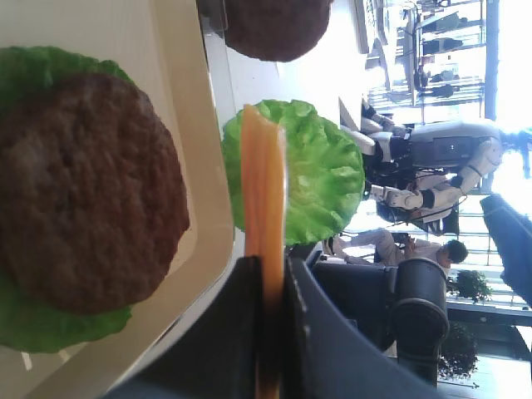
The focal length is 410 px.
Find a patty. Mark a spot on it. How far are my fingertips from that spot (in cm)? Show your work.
Where the fingertips would meet: at (270, 275), depth ≈ 12.1 cm
Patty: at (95, 214), depth ≈ 14.5 cm
Ahead = object depth − fingertip depth = 14.5 − 12.1 = 2.4 cm
Right of the fingertips ≈ -6.2 cm
Down from the fingertips ≈ -1.7 cm
Distance = √(ahead² + right² + down²) = √(2.4² + (-6.2)² + (-1.7)²) = 6.9 cm
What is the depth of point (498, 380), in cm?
378.1
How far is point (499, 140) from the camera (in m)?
1.27
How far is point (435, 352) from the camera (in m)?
0.44
